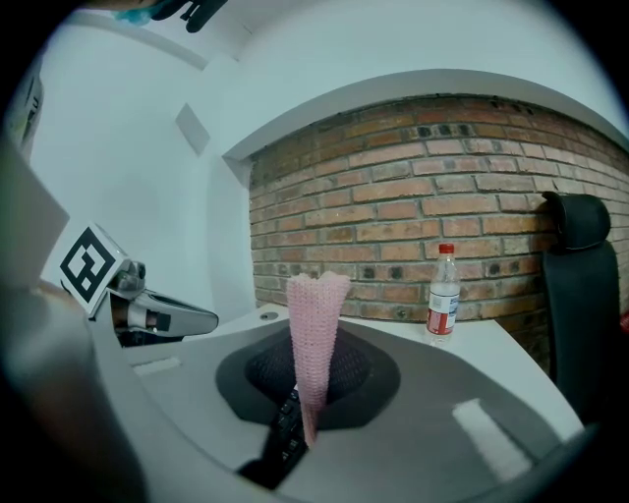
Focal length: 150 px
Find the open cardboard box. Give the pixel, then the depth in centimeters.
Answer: not in the image
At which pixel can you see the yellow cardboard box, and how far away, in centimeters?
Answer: no yellow cardboard box visible
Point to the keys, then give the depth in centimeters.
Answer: not found
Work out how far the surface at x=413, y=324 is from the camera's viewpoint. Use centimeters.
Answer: 34.4
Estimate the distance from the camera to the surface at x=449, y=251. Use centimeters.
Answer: 23.8
